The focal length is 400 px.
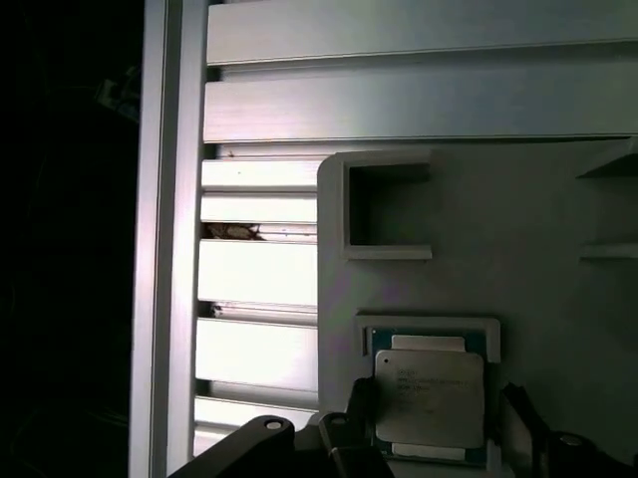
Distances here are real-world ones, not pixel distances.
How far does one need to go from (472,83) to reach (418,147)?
35 millimetres

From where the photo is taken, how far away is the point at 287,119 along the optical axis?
7.50 inches

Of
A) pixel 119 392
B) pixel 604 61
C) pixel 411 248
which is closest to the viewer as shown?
pixel 411 248

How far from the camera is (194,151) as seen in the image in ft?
0.66

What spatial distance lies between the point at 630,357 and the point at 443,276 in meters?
0.07

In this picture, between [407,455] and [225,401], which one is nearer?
[407,455]

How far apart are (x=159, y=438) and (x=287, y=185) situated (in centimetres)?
14.4

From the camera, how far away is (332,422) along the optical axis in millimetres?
108

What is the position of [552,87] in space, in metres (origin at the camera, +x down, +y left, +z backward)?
(-0.066, -0.098, -0.162)

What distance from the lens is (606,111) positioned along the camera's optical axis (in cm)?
15.6

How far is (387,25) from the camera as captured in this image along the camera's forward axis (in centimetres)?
17.9

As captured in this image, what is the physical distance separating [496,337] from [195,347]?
14.0 centimetres

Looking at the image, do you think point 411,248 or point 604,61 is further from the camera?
point 604,61

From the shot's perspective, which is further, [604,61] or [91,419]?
[91,419]

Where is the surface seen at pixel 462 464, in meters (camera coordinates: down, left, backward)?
(0.086, -0.057, -0.155)

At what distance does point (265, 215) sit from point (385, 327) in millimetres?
78

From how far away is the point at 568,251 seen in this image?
0.503ft

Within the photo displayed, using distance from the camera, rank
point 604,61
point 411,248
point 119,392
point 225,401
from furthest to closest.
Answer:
point 119,392
point 225,401
point 604,61
point 411,248

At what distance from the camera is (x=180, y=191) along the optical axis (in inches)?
7.98

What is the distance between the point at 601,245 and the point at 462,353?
6.2 centimetres

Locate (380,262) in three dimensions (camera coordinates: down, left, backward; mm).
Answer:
(7, -27, -170)

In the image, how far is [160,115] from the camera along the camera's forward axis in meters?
0.20

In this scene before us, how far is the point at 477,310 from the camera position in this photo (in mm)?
160
